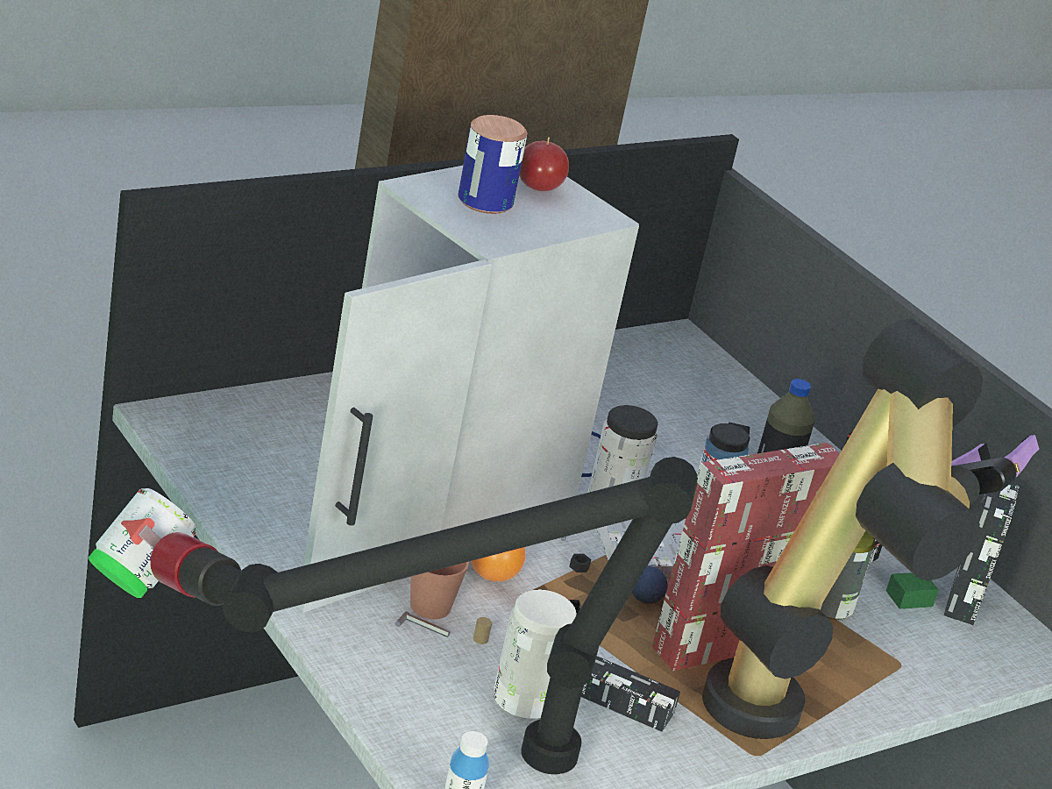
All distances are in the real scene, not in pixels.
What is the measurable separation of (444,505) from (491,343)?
0.24 meters

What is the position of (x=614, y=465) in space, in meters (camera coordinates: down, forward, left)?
(0.102, 2.972, -0.127)

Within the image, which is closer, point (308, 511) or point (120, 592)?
point (308, 511)

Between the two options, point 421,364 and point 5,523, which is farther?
point 5,523

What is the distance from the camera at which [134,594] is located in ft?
8.20

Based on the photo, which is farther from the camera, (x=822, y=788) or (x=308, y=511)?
(x=822, y=788)

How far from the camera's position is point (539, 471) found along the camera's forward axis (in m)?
2.90

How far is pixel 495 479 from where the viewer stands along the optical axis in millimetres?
2839

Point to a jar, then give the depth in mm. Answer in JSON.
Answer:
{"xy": [529, 651], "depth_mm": 2534}

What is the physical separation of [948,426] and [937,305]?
9.287 feet

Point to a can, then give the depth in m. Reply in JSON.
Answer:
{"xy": [492, 164], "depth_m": 2.674}

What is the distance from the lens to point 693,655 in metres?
2.73

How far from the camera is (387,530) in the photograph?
272.1 centimetres

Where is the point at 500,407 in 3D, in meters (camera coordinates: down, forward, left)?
(0.017, 2.765, 0.034)

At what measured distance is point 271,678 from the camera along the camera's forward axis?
11.527ft

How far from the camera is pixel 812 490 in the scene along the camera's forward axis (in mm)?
2669

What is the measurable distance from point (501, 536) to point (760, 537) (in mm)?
494

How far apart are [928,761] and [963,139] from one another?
3.35 meters

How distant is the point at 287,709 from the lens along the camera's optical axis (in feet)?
11.37
